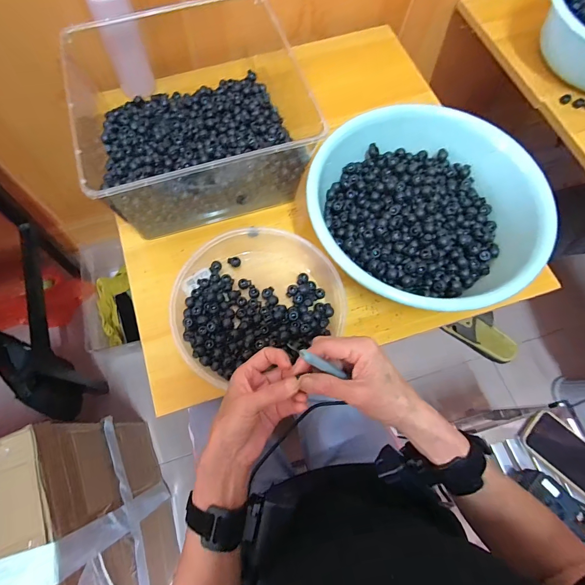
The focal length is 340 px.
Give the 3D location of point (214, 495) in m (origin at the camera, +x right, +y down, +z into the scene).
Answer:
(-0.074, 0.188, 0.303)

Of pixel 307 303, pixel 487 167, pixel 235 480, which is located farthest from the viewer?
pixel 487 167

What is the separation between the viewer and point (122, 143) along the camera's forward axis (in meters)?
0.482

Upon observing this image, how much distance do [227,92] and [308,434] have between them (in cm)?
57.4

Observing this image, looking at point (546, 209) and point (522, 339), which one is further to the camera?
point (522, 339)

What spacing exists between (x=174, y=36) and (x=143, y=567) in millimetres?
950

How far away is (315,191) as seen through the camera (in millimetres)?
446

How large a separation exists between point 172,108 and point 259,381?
46.6cm

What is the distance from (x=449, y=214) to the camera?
50.1cm

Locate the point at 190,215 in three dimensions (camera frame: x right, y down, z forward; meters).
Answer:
(-0.150, -0.109, 0.479)

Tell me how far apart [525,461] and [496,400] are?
36.6 cm

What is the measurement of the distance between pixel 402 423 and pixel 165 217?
1.243 ft

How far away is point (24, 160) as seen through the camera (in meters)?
0.700

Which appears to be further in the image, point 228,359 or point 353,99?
point 353,99

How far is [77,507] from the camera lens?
1.466ft

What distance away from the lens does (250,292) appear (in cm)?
48.3

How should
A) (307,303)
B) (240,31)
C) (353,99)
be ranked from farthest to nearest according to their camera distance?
(353,99)
(240,31)
(307,303)

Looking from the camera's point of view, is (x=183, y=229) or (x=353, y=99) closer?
(x=183, y=229)

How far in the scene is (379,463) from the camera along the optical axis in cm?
36.8

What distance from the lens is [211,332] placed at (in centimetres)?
43.8

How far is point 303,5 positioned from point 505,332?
951 millimetres

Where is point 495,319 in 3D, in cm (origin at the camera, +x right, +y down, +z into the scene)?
(56.5, 8.0, 104.4)

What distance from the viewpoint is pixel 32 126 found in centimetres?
66.3
